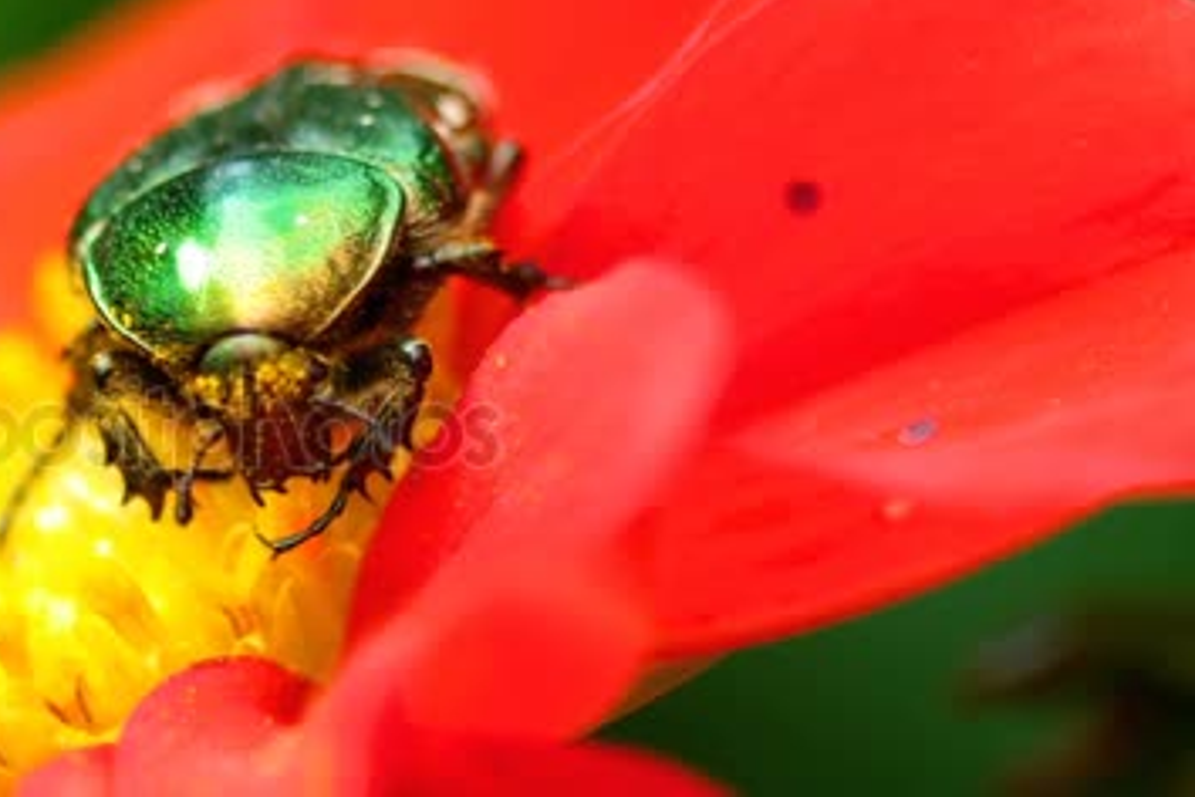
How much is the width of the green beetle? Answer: Roughly 1.0 cm.
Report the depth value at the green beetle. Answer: Roughly 11.9 cm.
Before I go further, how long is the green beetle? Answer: Roughly 1.8 cm.
